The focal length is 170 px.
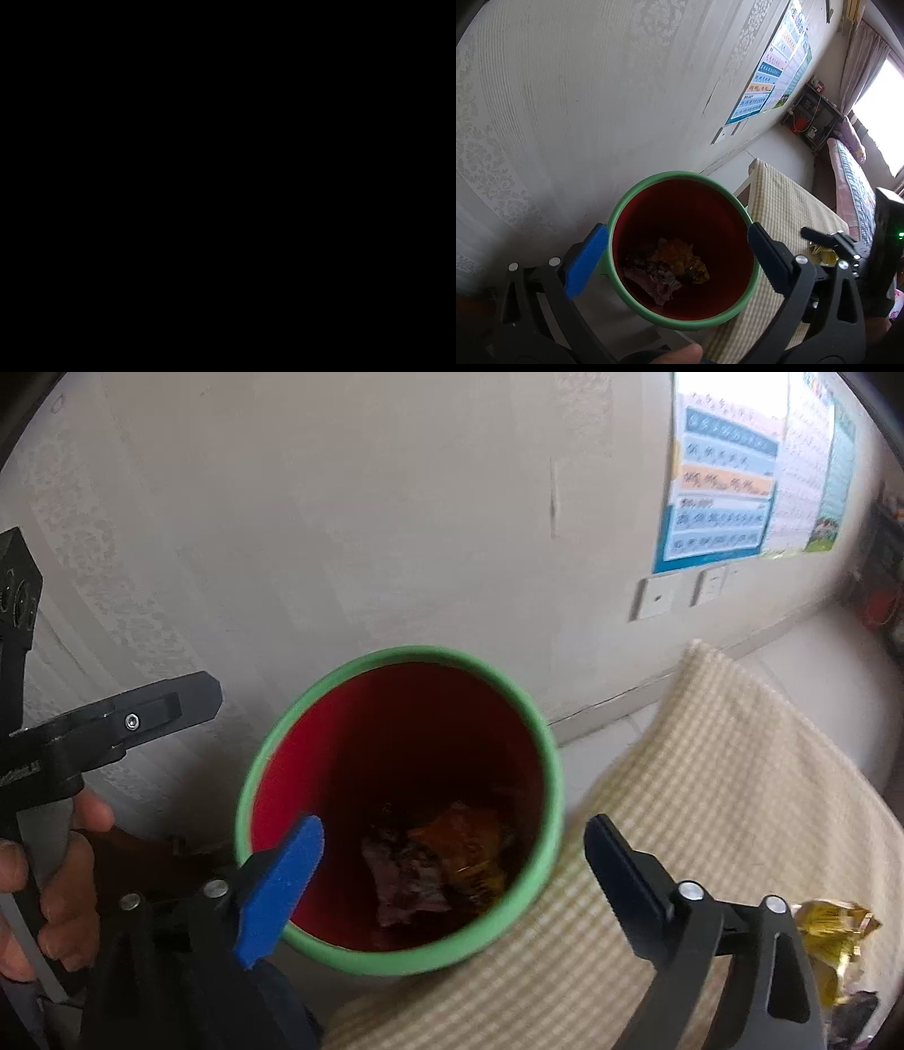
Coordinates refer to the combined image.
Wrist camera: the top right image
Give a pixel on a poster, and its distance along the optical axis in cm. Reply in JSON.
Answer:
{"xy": [772, 78], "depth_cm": 60.4}

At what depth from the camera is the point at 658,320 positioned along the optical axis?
0.143m

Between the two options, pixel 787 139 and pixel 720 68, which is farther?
pixel 787 139

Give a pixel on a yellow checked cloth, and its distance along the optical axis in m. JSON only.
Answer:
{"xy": [787, 202], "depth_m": 0.382}

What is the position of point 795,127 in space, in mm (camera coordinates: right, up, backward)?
(1625, 680, -1937)

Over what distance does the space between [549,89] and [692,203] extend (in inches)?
12.01

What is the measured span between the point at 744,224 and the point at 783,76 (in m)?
0.871

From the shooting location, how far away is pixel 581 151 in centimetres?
24.6

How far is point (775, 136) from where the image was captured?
1669 mm

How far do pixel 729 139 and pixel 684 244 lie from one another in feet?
1.865

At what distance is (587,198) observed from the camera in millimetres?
347

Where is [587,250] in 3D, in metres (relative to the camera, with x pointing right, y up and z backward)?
(-0.051, -0.042, -0.080)

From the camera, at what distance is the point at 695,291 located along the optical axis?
1.059ft

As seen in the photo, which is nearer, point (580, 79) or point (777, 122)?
point (580, 79)

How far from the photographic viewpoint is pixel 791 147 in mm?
1669

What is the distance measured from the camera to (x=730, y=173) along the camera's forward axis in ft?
3.521

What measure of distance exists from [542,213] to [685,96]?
1.252 feet

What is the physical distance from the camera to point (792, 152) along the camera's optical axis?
63.64 inches

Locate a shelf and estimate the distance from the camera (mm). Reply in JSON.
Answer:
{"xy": [811, 123], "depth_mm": 1814}

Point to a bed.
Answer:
[854, 179]

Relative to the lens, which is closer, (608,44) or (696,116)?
(608,44)
